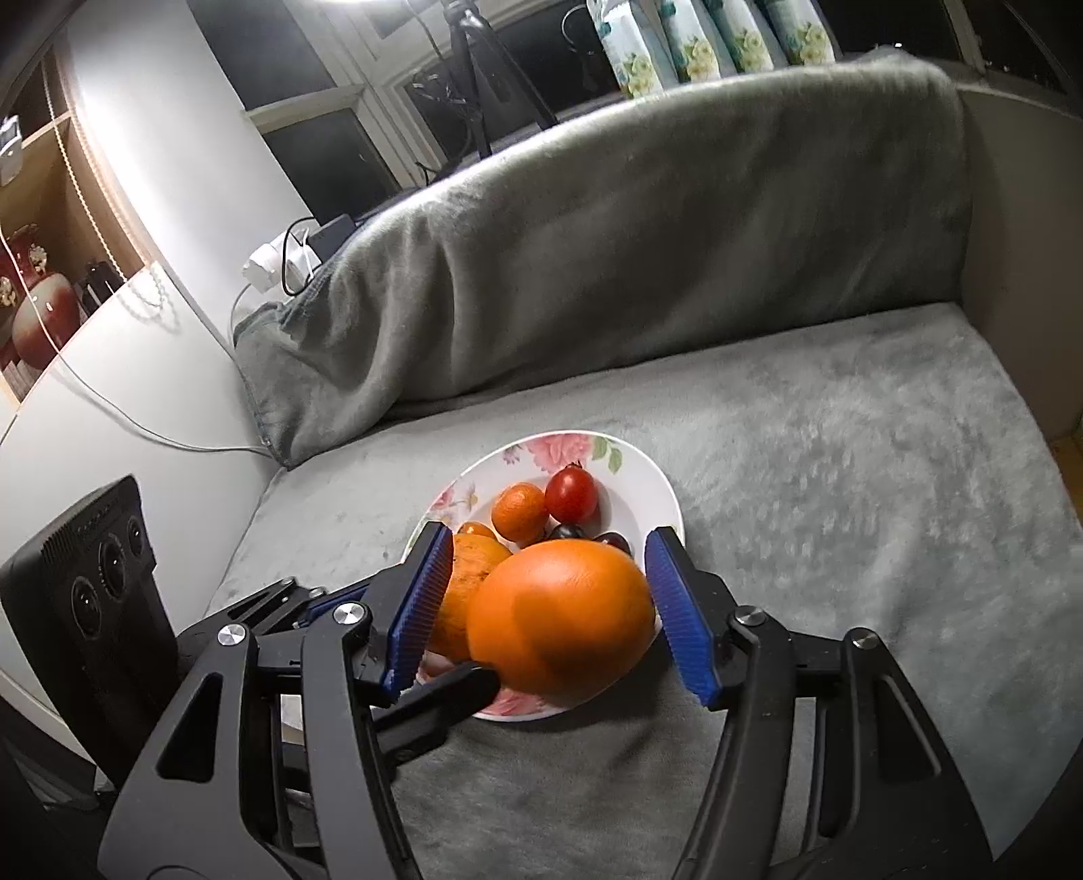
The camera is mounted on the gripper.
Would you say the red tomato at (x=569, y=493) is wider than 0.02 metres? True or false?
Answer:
True
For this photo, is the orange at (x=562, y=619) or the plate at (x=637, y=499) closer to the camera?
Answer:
I'd say the orange.
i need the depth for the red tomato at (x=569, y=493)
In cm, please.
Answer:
The depth is 23.3 centimetres.
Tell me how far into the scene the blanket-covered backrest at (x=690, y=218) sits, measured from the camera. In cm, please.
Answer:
That's 24.6 centimetres.
